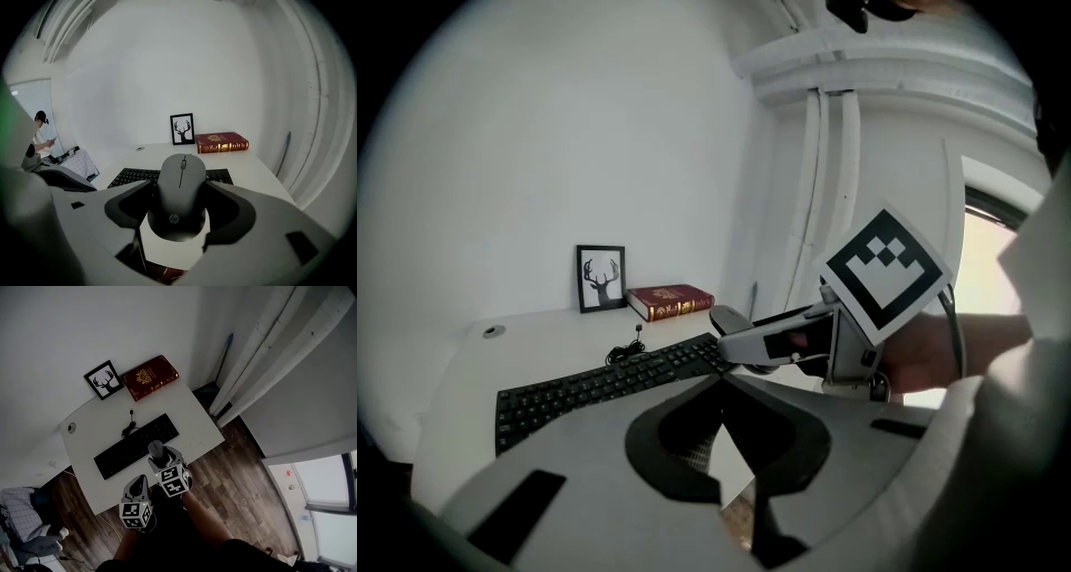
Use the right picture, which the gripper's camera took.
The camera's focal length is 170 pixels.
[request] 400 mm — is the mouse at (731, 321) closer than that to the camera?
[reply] Yes
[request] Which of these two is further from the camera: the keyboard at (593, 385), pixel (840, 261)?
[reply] The keyboard at (593, 385)
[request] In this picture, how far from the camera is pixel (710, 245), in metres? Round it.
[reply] 0.77 m
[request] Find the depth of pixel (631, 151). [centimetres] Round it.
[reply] 42 cm
